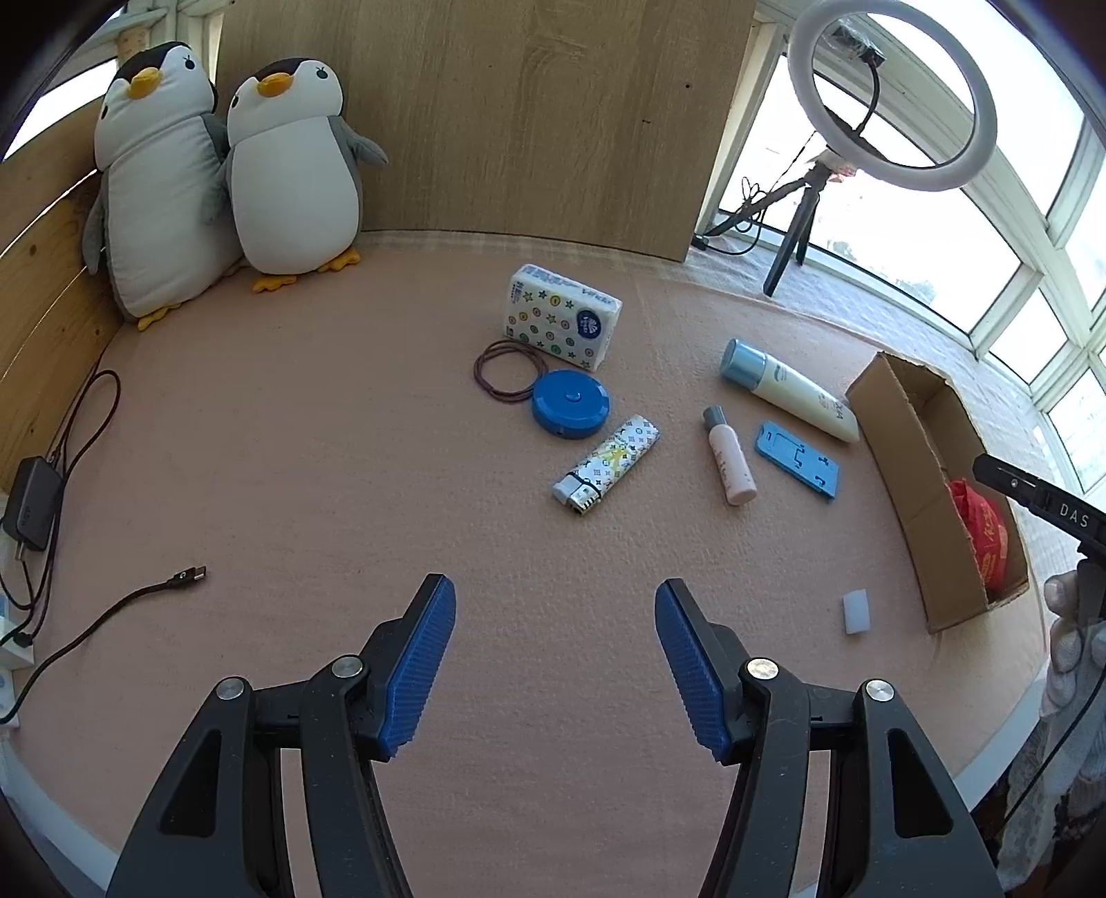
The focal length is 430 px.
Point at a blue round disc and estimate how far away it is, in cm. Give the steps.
Location: (570, 403)
Endpoints: (532, 396), (608, 411)
Apparent size = sqrt((608 - 532)**2 + (411 - 396)**2) = 77 px
Actual size ~ 4.8 cm
Depth = focal length * actual size / apparent size = 430 * 4.8 / 77 = 26.8 cm
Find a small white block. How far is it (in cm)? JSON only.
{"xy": [858, 622], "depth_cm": 21.7}
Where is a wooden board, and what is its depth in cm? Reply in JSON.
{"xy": [570, 119], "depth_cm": 30.4}
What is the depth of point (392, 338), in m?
0.285
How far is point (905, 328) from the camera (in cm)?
53.9
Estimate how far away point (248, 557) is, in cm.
18.5
